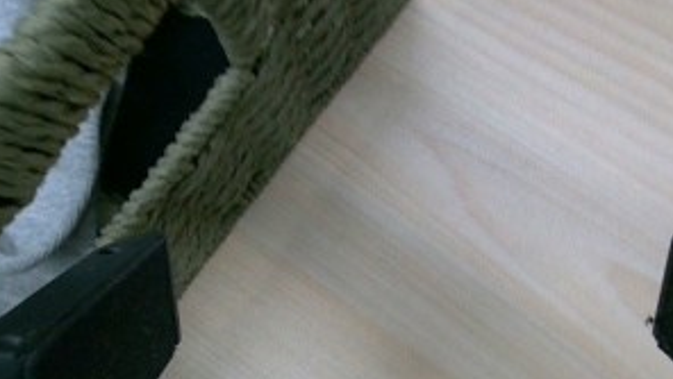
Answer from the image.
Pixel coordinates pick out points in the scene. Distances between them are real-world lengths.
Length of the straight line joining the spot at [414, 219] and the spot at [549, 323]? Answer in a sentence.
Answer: I'd say 62 mm.
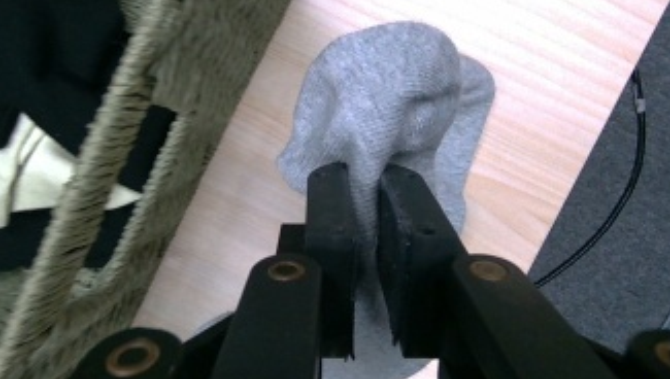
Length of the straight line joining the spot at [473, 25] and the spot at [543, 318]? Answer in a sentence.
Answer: I'd say 206 mm.
